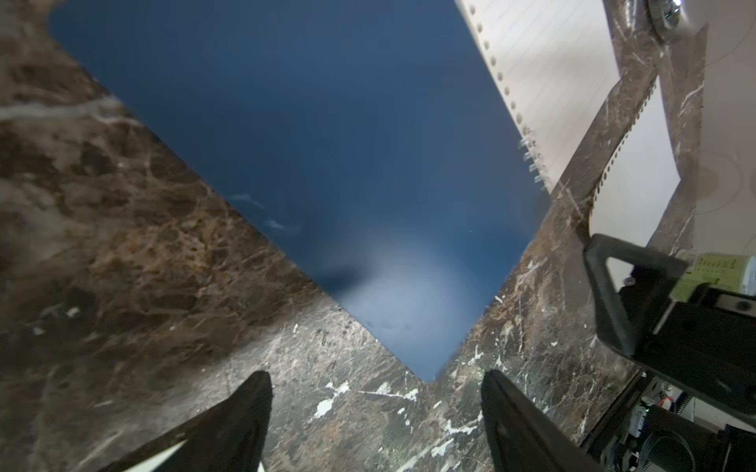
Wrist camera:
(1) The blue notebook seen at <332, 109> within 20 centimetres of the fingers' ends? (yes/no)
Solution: yes
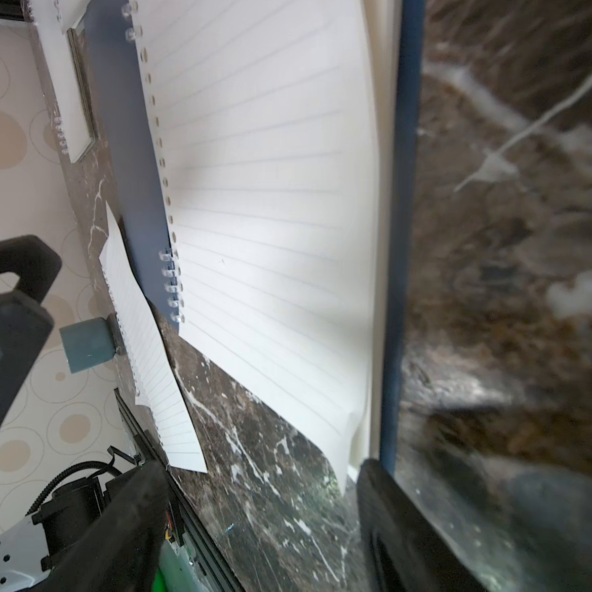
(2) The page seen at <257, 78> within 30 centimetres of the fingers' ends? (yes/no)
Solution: yes
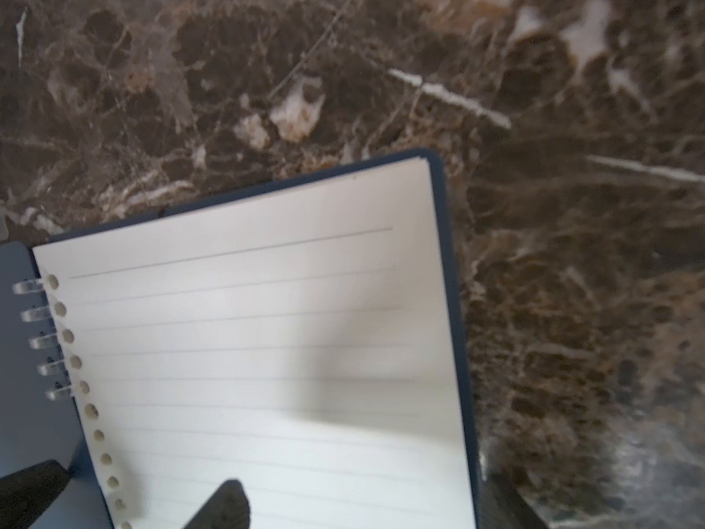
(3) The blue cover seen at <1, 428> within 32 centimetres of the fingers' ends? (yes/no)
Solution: yes
